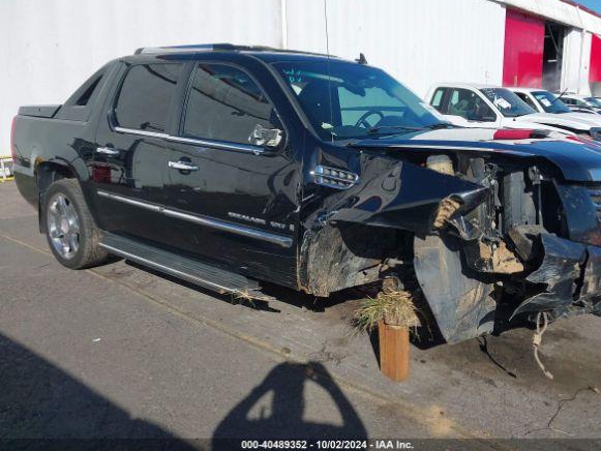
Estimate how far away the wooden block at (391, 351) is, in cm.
331.4
